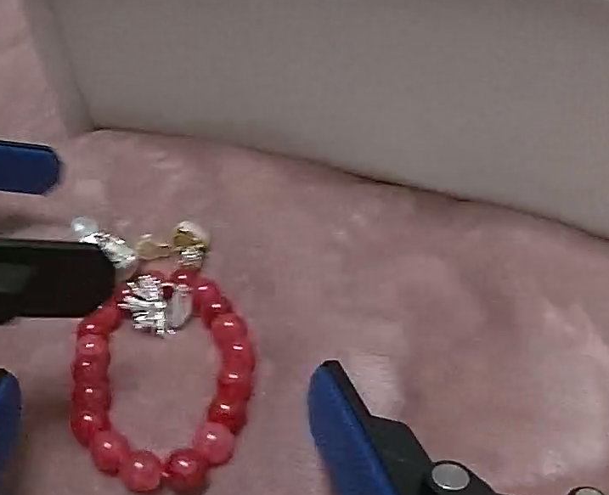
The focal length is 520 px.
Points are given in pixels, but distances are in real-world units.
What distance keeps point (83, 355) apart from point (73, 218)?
75 mm

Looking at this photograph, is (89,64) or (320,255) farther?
(89,64)

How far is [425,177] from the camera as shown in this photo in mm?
209

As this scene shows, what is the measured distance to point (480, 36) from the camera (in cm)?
15.8

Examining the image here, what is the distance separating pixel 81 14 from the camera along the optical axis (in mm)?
210

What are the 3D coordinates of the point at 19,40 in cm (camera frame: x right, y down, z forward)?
(-21.8, -16.7, 34.4)

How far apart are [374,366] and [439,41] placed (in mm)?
107

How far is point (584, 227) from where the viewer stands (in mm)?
190

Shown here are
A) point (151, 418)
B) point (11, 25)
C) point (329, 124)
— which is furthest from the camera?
point (11, 25)

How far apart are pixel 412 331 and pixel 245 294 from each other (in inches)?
2.08

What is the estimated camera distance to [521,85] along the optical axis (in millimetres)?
164

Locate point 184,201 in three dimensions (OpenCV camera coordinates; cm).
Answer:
(-4.6, -1.8, 19.8)

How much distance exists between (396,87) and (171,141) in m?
0.111

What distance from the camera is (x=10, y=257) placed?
95 mm

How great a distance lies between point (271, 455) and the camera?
0.121 metres

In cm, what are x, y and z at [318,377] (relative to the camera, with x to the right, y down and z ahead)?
(0.4, 3.0, 11.8)

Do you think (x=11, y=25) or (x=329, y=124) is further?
(x=11, y=25)

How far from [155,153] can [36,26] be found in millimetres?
90

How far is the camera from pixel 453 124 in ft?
0.611

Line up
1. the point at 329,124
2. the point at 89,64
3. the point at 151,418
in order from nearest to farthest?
the point at 151,418, the point at 329,124, the point at 89,64

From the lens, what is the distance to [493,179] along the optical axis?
0.196 metres

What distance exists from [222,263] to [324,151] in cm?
7.5
